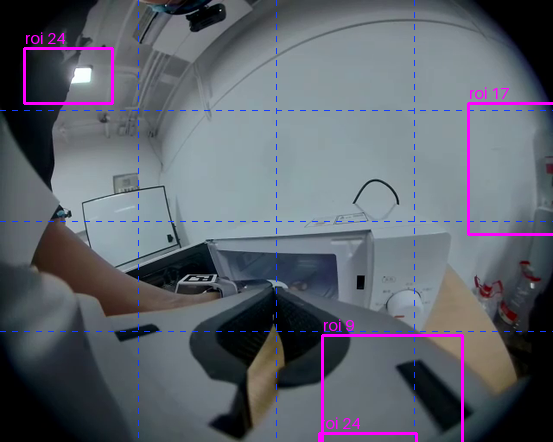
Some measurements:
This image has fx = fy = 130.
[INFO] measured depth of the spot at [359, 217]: 18.3 cm
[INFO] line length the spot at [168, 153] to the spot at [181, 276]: 232.7 cm
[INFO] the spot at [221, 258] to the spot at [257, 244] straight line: 14.9 cm
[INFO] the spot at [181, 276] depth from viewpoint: 24.0 cm
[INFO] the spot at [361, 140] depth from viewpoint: 49.6 cm
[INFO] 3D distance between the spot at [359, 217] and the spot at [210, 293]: 27.1 cm
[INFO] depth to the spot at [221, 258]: 30.7 cm
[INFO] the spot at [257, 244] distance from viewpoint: 21.8 cm
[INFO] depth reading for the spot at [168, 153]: 156.7 cm
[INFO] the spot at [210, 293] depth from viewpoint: 18.9 cm
